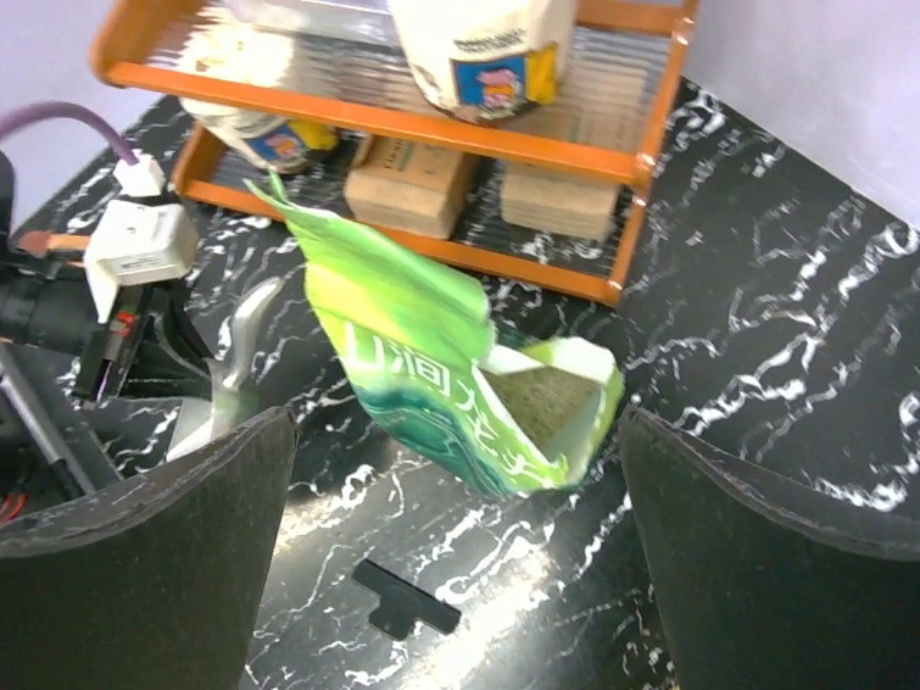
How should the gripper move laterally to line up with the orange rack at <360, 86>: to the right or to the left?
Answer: left
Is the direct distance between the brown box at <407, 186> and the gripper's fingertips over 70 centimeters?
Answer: No.
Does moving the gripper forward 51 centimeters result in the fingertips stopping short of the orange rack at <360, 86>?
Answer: No.
